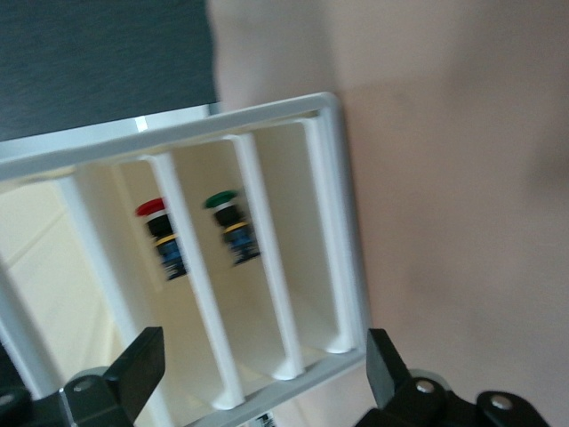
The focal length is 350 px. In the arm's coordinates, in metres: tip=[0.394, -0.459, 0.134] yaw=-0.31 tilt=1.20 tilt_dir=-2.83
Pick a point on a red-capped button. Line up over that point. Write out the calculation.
Red-capped button: pixel (164, 235)
Where the gripper would land: (476, 253)
Gap right in the image ≈ -0.183 m
Gap up in the image ≈ -0.059 m (measured in the arm's xy plane; from this camera angle, the point appears above the landing spot)
Image right, in the arm's axes = (cos(yaw), sin(yaw)) = (cos(-0.31), sin(-0.31)) = (0.952, -0.305)
Image up, in the arm's axes = (-sin(yaw), cos(yaw)) = (0.305, 0.952)
Move = gap right * image right + gap up * image up = -0.183 * (0.952, -0.305) + (-0.059) * (0.305, 0.952) = (-0.192, 0.000) m
New position = tip + move = (0.394, -0.459) + (-0.192, 0.000) = (0.202, -0.459) m
Distance to move = sqrt((-0.192)^2 + 0.000^2) = 0.192 m
Lined up to begin with (within 0.02 m)? 0.192 >= 0.02, so no
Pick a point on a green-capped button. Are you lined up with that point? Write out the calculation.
Green-capped button: pixel (231, 226)
Where the gripper would land: (476, 253)
Gap right in the image ≈ -0.189 m
Gap up in the image ≈ -0.076 m (measured in the arm's xy plane; from this camera angle, the point appears above the landing spot)
Image right, in the arm's axes = (cos(yaw), sin(yaw)) = (cos(-0.31), sin(-0.31)) = (0.952, -0.305)
Image up, in the arm's axes = (-sin(yaw), cos(yaw)) = (0.305, 0.952)
Move = gap right * image right + gap up * image up = -0.189 * (0.952, -0.305) + (-0.076) * (0.305, 0.952) = (-0.203, -0.015) m
New position = tip + move = (0.394, -0.459) + (-0.203, -0.015) = (0.191, -0.474) m
Distance to move = sqrt((-0.203)^2 + (-0.015)^2) = 0.204 m
Lined up (within 0.02 m)? 0.204 >= 0.02, so no
